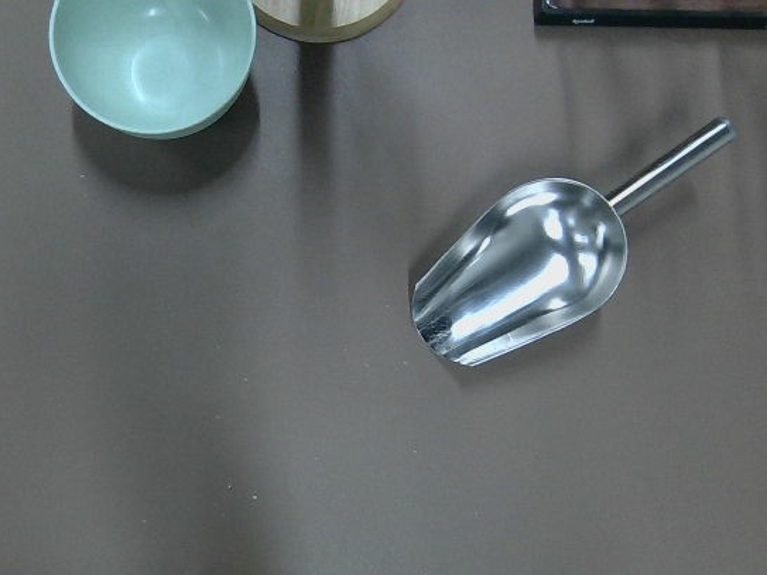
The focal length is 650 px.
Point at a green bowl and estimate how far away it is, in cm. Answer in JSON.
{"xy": [156, 69], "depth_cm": 47.2}
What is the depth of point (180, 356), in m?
0.468
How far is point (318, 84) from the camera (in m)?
0.481
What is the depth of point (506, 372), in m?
0.469
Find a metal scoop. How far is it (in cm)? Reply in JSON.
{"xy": [538, 262], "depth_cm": 44.6}
